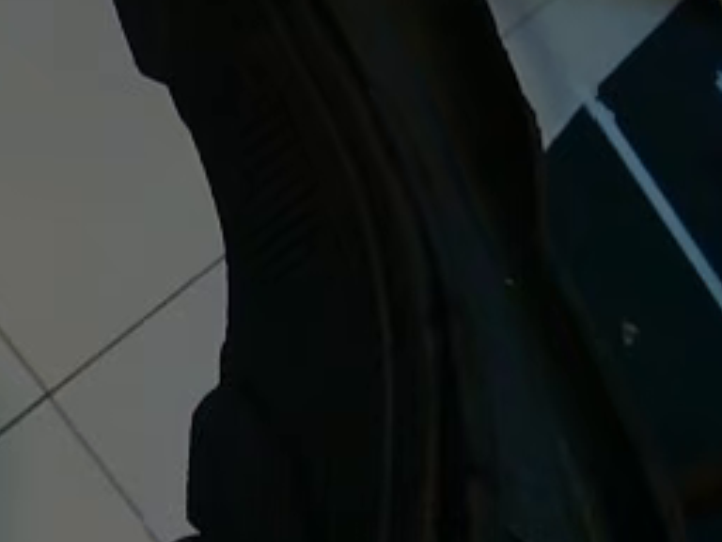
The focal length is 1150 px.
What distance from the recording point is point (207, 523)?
93 mm

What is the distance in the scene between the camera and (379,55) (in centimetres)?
11.8

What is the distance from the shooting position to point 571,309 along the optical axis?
0.483ft

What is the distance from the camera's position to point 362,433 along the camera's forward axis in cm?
9.0

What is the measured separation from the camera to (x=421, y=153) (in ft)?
0.363

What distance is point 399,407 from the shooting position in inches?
3.58

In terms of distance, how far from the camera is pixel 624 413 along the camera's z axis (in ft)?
0.480

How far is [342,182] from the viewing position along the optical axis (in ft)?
0.350

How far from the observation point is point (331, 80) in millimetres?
113
